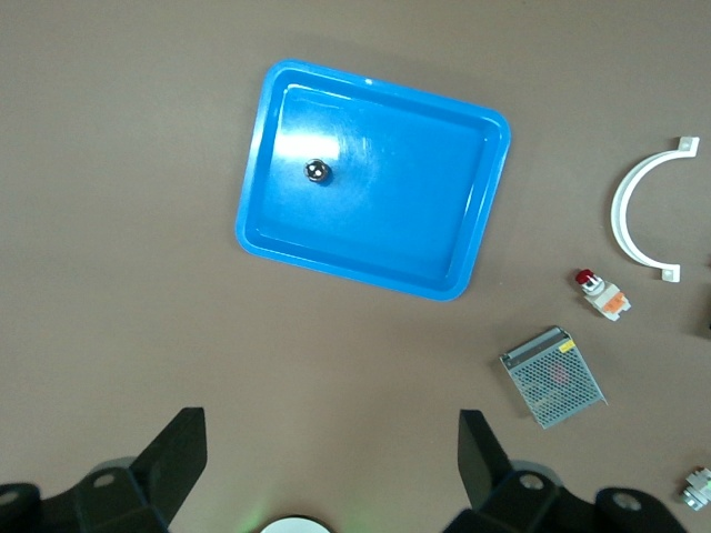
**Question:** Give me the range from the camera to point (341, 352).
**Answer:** I'd say 25.8 in.

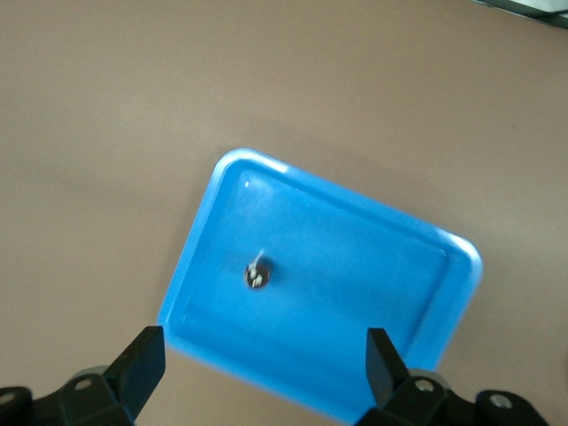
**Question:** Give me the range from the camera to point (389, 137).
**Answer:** I'd say 16.3 in.

